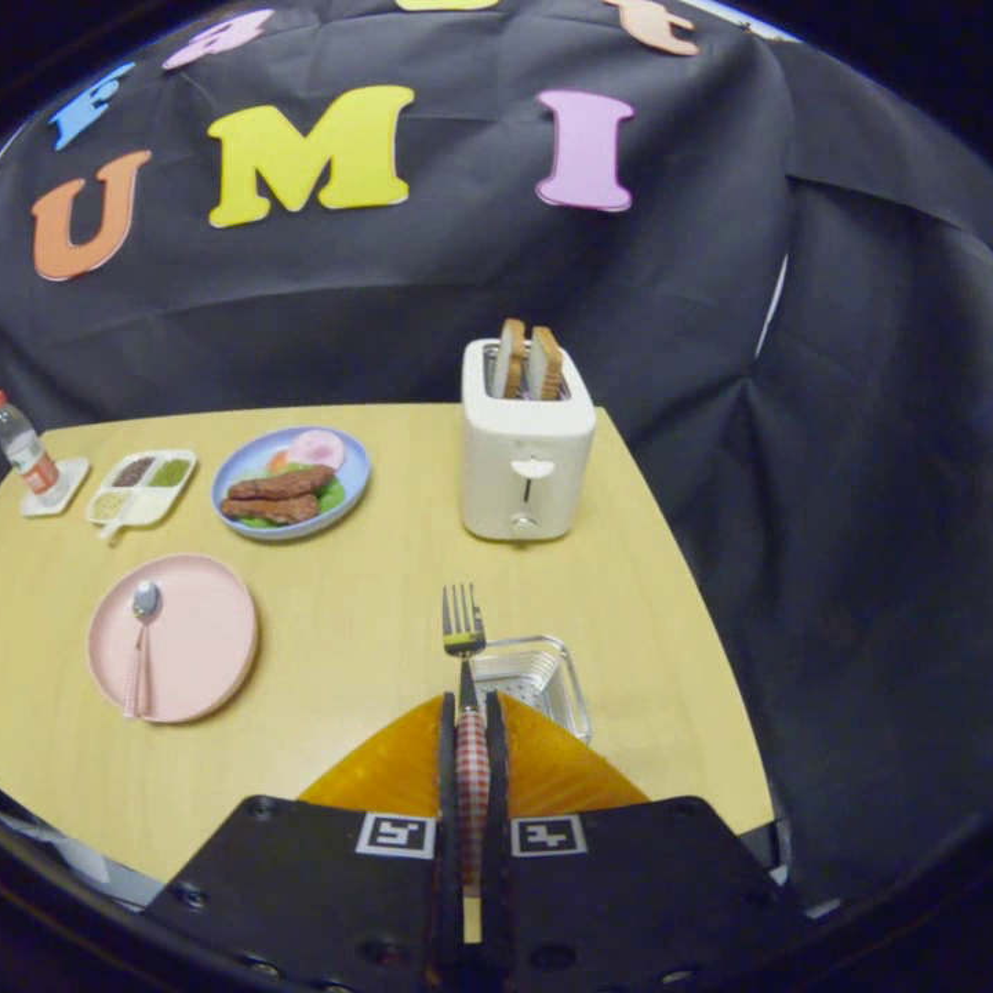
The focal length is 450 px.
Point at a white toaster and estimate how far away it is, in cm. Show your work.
Pixel: (527, 436)
Edges: (464, 439), (592, 439)
Span in pixels = 592 - 464 = 128 px
Actual span ~ 11.7 cm
Distance = focal length * actual span / span in pixels = 450 * 11.7 / 128 = 41.1 cm
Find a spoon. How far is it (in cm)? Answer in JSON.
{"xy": [148, 597], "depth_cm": 36.4}
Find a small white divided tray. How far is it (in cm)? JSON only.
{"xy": [153, 498], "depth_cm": 48.2}
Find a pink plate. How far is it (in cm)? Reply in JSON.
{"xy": [203, 625], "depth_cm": 36.2}
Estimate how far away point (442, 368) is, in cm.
80.4
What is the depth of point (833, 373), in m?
0.57
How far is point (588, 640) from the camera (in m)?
0.40
